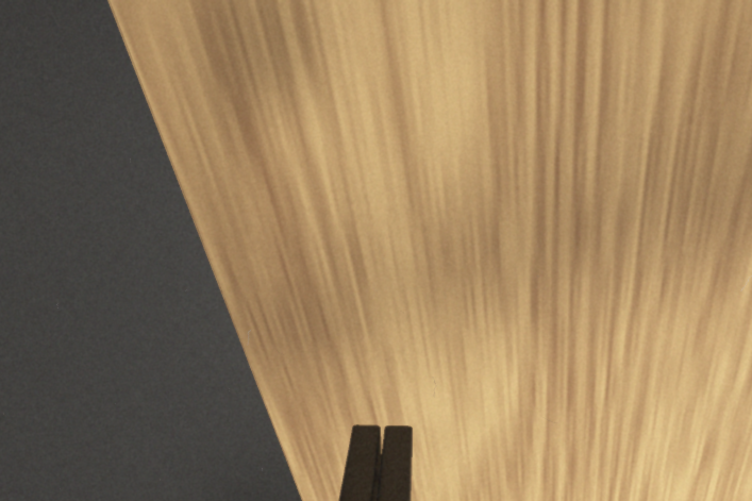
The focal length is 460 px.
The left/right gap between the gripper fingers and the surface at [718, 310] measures 0.157 m to the right.
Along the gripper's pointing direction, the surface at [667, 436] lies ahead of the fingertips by 0.102 m.
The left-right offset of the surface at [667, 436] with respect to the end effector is 0.153 m to the right.
